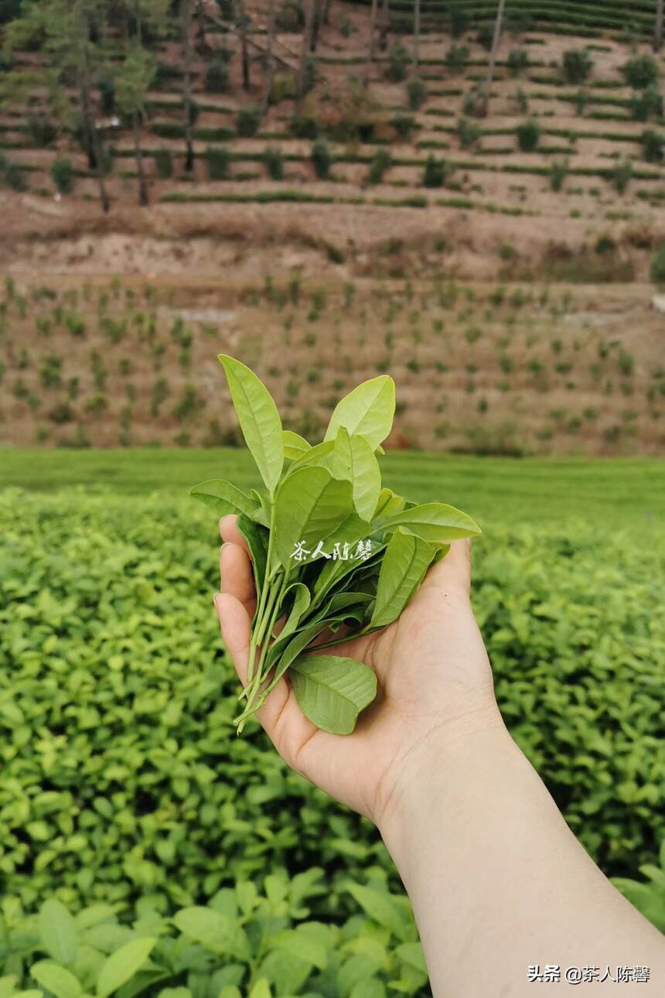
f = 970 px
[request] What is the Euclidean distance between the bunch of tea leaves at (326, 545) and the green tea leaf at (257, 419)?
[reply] 4.8 cm.
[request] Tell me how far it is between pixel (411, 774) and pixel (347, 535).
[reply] 7.9 cm.
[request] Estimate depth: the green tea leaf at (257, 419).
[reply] 32.7 cm.
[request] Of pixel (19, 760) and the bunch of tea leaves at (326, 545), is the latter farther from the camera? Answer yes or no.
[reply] No.
